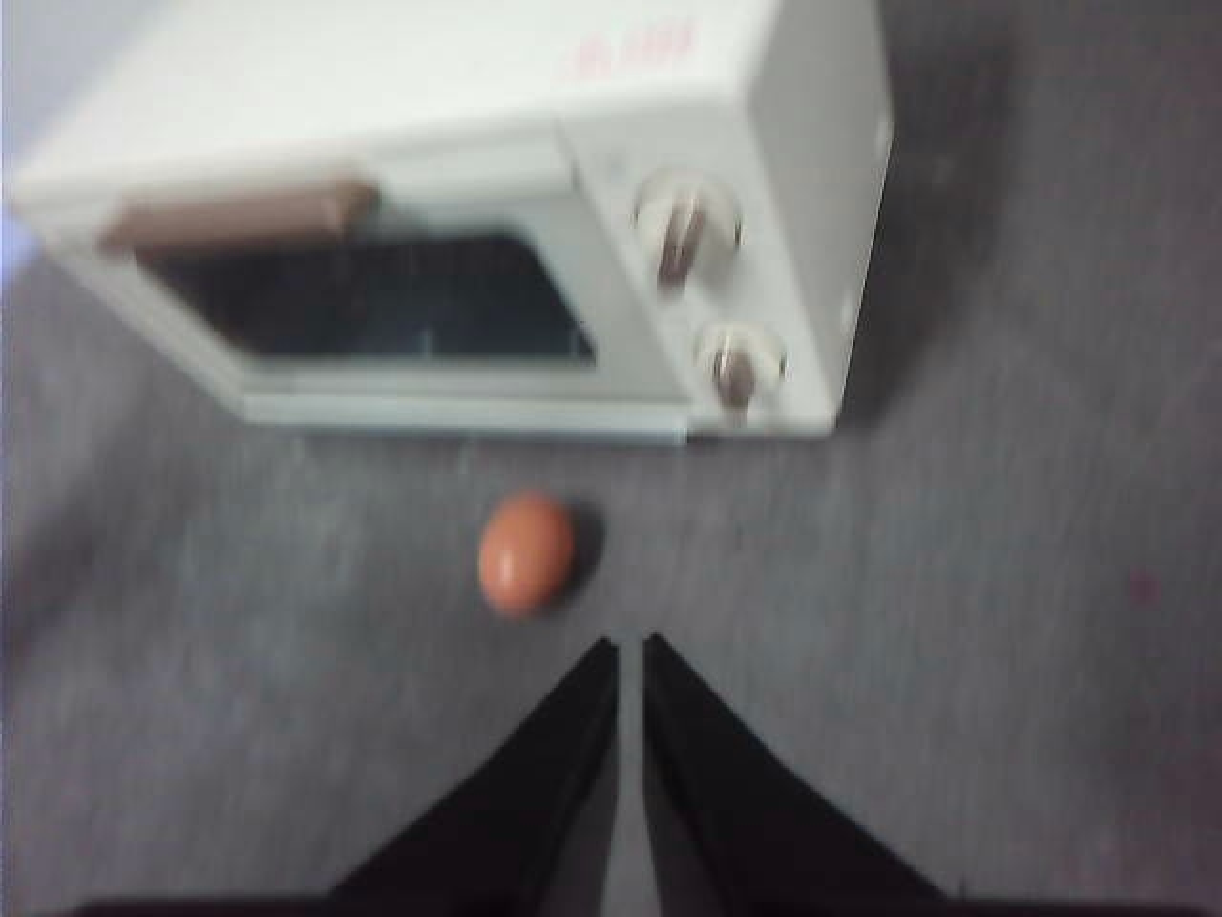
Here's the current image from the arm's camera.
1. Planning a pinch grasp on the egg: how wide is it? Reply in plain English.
Just about 1.7 inches.
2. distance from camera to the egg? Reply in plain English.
About 15.3 inches.
